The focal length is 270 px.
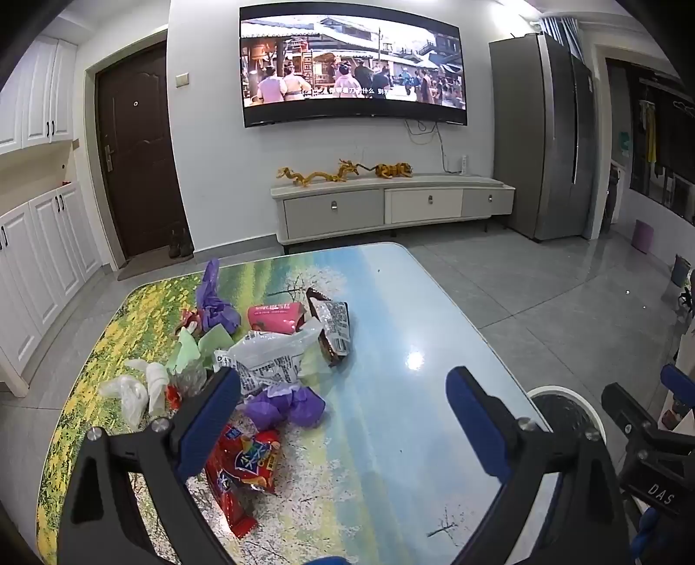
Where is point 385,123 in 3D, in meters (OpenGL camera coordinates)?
(0.273, 1.124, -1.505)

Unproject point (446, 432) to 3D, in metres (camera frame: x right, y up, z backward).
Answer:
(0.088, -0.120, -0.195)

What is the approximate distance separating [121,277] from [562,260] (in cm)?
339.6

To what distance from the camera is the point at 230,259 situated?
164.8 cm

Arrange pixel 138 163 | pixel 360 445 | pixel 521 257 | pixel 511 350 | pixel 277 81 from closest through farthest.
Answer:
pixel 360 445
pixel 511 350
pixel 277 81
pixel 521 257
pixel 138 163

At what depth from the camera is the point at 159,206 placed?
6.047 feet

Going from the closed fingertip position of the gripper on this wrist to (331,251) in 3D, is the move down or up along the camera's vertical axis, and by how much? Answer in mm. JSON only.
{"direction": "up", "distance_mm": 113}

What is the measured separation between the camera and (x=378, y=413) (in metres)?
0.221

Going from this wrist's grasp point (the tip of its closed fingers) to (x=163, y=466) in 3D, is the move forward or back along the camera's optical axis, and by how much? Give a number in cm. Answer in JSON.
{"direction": "back", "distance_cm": 8.4}

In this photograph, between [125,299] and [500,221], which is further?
[500,221]

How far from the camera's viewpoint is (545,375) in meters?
0.708

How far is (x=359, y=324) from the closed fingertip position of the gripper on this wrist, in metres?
0.196

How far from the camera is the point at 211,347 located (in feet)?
0.837

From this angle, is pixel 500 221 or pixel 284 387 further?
pixel 500 221

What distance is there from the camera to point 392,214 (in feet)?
5.147

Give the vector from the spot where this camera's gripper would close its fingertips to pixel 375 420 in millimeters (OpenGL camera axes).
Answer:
(27, -77, -84)

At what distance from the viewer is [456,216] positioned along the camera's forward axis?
1.700 meters

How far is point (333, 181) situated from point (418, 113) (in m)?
0.787

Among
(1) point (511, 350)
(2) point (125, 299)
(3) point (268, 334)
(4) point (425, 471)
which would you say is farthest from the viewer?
(1) point (511, 350)

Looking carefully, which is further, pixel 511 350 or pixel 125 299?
pixel 511 350

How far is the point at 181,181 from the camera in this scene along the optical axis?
1352 mm

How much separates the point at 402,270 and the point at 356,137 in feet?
4.741

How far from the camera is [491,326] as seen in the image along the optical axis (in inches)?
37.73

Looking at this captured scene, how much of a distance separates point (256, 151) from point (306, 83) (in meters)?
0.515

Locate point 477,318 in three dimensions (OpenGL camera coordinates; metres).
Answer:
(0.551, -0.108, -1.006)

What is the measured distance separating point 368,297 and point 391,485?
253 mm

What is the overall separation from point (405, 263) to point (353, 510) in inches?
15.08
